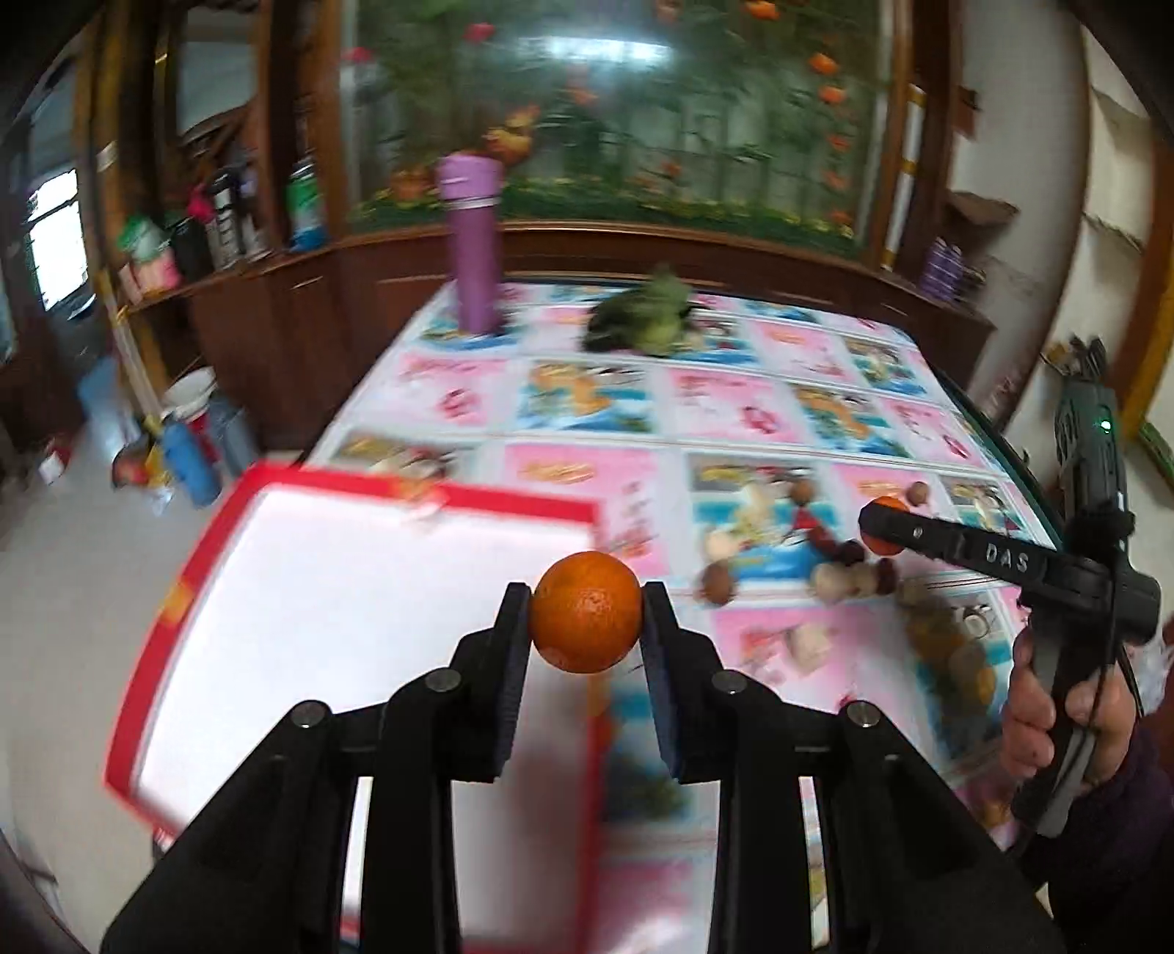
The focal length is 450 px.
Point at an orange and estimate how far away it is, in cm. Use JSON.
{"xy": [588, 604], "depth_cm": 11.1}
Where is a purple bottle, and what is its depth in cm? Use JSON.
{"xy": [467, 180], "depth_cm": 38.0}
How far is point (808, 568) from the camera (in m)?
0.275
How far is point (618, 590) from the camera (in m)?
0.114
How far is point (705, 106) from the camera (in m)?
0.923
